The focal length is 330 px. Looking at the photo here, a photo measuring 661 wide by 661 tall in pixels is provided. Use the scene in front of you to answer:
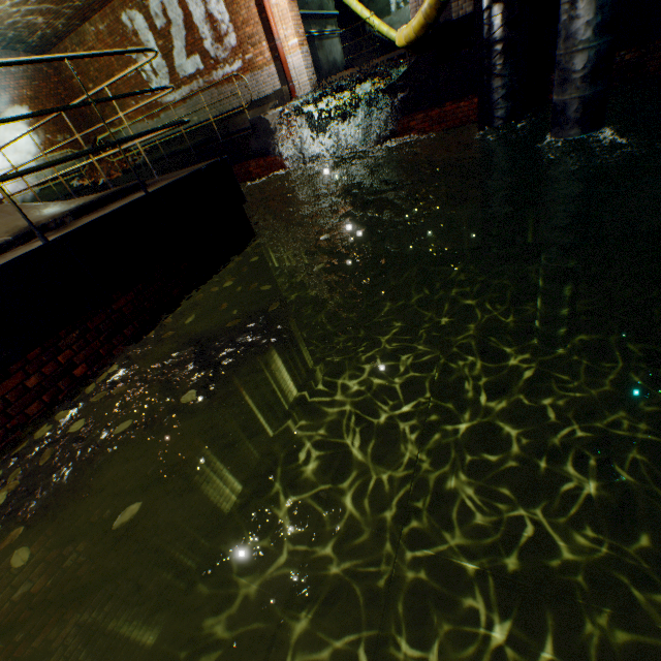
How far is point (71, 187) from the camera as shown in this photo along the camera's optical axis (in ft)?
43.2

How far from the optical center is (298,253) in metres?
11.5

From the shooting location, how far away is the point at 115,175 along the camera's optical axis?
1342 centimetres

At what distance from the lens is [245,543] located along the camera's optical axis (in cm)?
492

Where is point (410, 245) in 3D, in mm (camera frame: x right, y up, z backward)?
(2367, 2520, -9773)

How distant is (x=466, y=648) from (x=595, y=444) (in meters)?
3.58

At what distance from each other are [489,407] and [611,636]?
335cm

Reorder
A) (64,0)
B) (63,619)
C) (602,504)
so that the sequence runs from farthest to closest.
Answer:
(64,0), (602,504), (63,619)

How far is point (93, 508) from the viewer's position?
343 cm

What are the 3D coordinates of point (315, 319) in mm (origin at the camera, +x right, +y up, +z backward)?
(-462, 335, -10203)

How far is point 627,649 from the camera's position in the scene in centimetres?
352

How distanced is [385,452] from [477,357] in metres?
3.14

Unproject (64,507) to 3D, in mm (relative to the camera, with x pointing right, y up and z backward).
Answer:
(-2579, -1718, -3205)

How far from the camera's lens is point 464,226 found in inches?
348

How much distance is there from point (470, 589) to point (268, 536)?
2873mm

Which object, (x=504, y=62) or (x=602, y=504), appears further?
(x=504, y=62)

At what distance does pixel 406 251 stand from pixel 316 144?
3.93 metres

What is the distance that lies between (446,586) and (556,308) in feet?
16.5

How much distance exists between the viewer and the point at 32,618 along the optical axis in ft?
9.84

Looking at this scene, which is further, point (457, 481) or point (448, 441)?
point (448, 441)

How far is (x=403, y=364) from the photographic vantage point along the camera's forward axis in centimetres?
754

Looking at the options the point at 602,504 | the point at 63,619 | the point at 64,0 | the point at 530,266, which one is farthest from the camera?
the point at 64,0

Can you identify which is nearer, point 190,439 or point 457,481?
point 190,439
